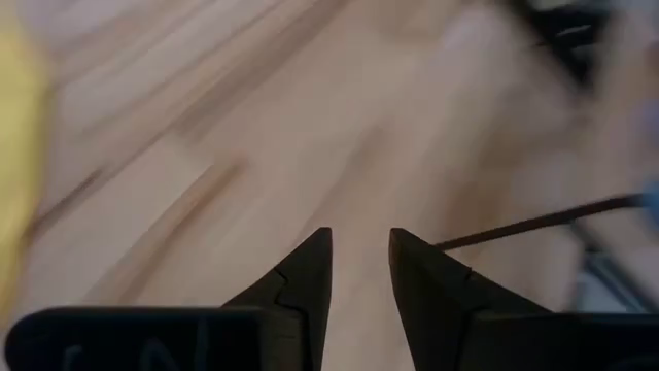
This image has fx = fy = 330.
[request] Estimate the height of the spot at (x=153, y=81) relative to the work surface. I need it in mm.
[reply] 0 mm
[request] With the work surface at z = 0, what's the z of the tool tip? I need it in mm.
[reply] 174 mm
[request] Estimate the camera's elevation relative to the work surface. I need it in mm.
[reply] 270 mm
